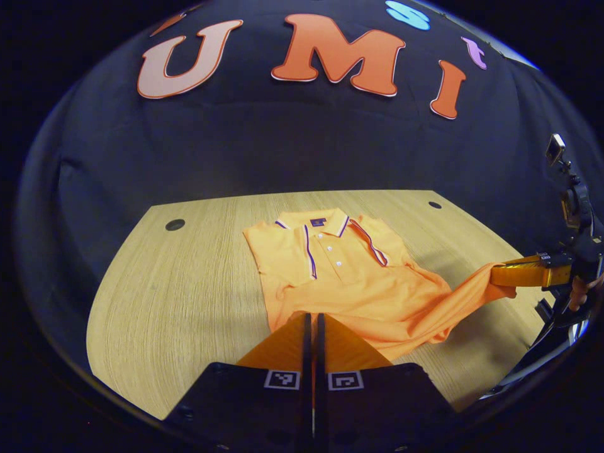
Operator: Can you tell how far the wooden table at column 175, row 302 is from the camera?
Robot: 26.2 cm
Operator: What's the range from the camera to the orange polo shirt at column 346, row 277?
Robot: 32.5 cm
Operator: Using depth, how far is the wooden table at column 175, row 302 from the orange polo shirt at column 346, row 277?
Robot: 29.4 cm
